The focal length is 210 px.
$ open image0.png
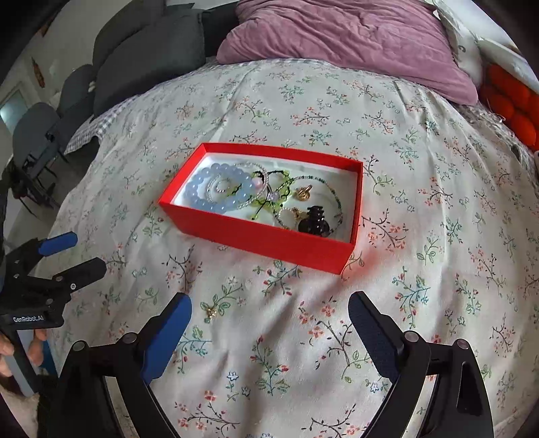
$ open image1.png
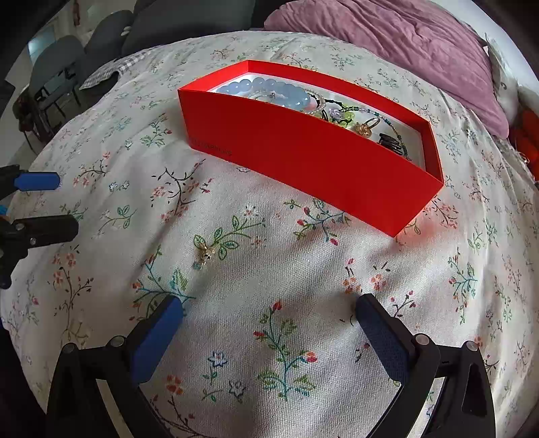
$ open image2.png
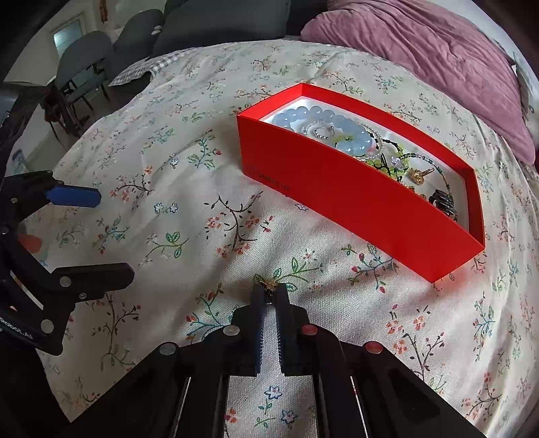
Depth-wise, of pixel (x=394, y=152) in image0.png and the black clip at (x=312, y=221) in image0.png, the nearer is the black clip at (x=312, y=221) in image0.png.
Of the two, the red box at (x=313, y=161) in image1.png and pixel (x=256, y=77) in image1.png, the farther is pixel (x=256, y=77) in image1.png.
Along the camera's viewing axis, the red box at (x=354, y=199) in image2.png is 11.7 centimetres out.
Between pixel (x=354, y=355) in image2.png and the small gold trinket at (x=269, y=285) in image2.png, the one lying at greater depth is the small gold trinket at (x=269, y=285) in image2.png.
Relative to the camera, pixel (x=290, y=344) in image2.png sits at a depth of 7.3 centimetres.
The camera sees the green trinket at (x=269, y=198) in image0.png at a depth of 18.6 centimetres.
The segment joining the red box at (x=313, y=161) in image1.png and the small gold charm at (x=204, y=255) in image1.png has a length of 8.3 centimetres.
